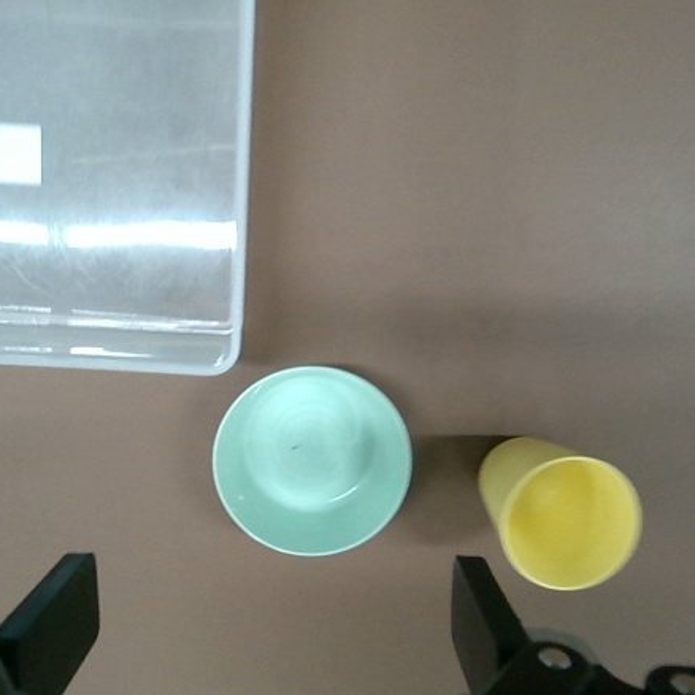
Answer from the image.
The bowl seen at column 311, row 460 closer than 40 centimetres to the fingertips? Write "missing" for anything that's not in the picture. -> Yes
